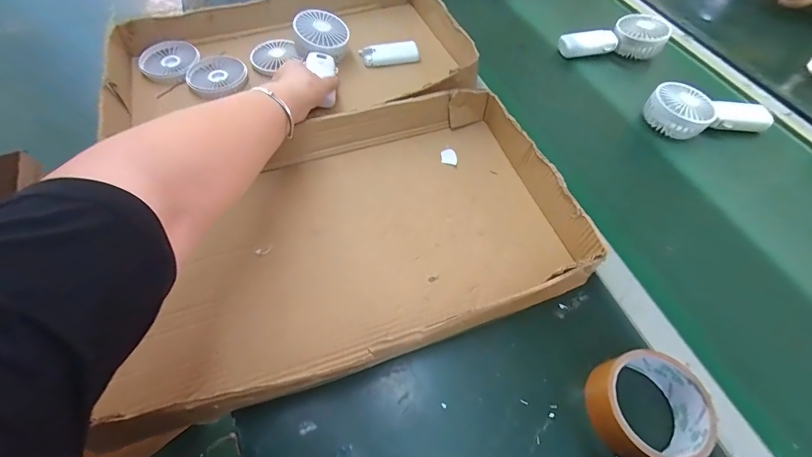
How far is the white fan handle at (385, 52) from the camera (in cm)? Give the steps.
Edge pixels: (361, 57), (418, 50)
Actual size ≈ 9.8 cm
Apparent size = √((418 − 361)² + (57 − 50)²) = 57 px
Focal length ≈ 360 px
Distance from the camera = focal length × actual size ÷ apparent size = 360 × 9.8 ÷ 57 = 61.9 cm
